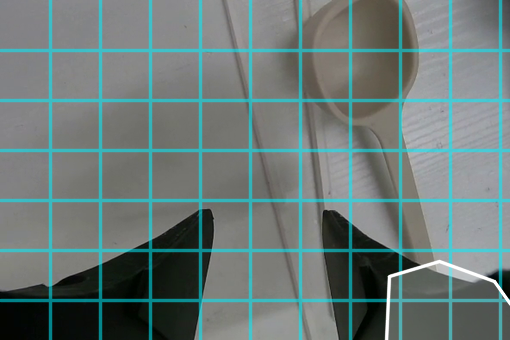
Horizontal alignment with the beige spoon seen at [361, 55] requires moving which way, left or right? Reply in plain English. In this image, the beige spoon seen at [361, 55] sits on the gripper's right.
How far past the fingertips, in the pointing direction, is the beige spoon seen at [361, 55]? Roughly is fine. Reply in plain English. The approach depth from the fingertips to the beige spoon seen at [361, 55] is about 2 inches.
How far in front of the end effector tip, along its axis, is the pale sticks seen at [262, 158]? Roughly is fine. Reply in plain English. The fingertips would draw level with the pale sticks seen at [262, 158] after a forward move of 1 inch.
